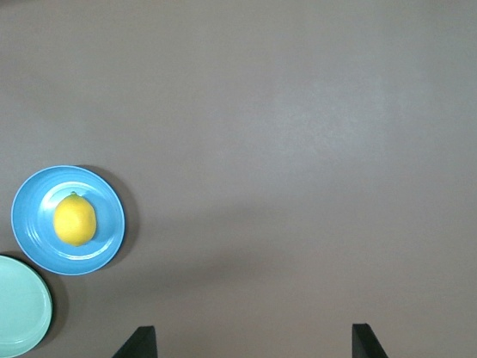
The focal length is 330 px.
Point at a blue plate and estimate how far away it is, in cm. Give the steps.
Position in the image: (46, 188)
Endpoints: (11, 220), (124, 220)
Span in the image = 124 − 11 = 113 px
True span ≈ 19.6 cm
Depth = focal length × true span / span in the image = 330 × 19.6 / 113 = 57.2 cm
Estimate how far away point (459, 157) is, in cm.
60.6
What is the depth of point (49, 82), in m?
0.578
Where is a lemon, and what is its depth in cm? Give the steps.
Position in the image: (75, 214)
Endpoints: (58, 204), (91, 237)
Span in the image = √((91 − 58)² + (237 − 204)²) = 47 px
True span ≈ 7.5 cm
Depth = focal length × true span / span in the image = 330 × 7.5 / 47 = 52.7 cm
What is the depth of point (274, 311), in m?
0.636
